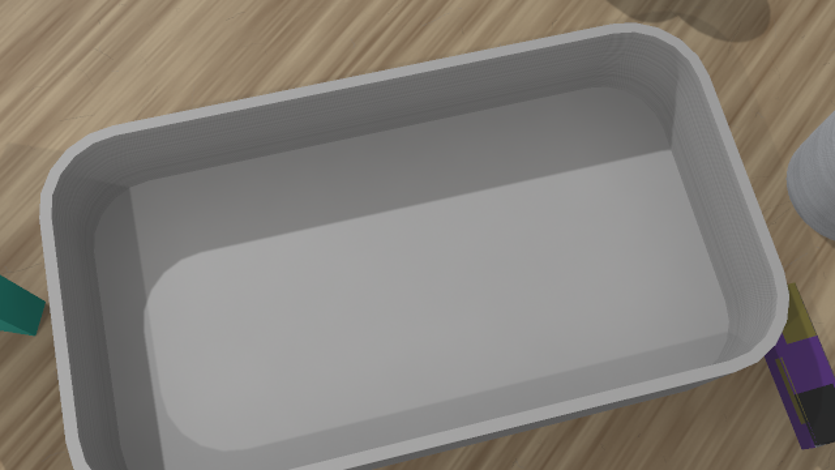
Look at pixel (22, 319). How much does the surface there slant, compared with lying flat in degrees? 90
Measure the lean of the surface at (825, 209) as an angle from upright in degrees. 3
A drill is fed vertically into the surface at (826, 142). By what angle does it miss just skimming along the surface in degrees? 1
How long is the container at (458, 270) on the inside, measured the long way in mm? 241
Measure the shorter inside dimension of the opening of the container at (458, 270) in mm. 129
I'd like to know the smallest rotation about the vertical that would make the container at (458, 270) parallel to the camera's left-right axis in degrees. 14
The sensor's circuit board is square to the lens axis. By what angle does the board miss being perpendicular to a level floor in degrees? 72
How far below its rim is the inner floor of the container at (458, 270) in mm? 45
